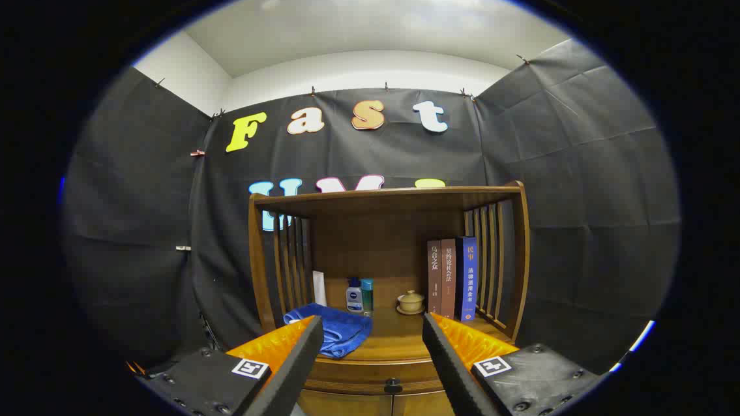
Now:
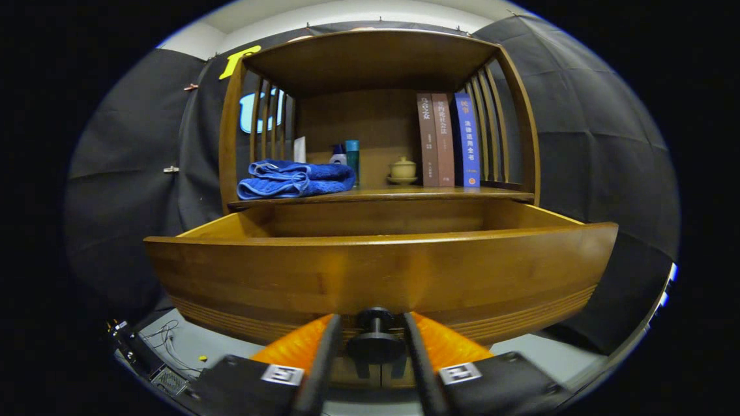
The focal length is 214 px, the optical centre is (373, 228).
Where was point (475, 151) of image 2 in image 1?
[474, 289]
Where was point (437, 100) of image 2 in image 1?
[446, 247]
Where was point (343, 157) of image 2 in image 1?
[358, 291]
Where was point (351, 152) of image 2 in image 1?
[366, 290]
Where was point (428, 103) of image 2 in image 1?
[437, 252]
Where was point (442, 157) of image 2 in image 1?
[445, 302]
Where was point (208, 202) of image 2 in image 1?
[222, 285]
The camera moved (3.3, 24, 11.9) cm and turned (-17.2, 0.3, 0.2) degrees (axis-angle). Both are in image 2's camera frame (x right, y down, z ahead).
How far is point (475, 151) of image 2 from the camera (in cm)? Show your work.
Same point in image 1: (474, 289)
Lens distortion: too large to triangulate
Estimated depth ≈ 41.3 cm
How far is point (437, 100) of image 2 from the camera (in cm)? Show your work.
Same point in image 1: (446, 247)
Lens distortion: too large to triangulate
Estimated depth ≈ 39.9 cm
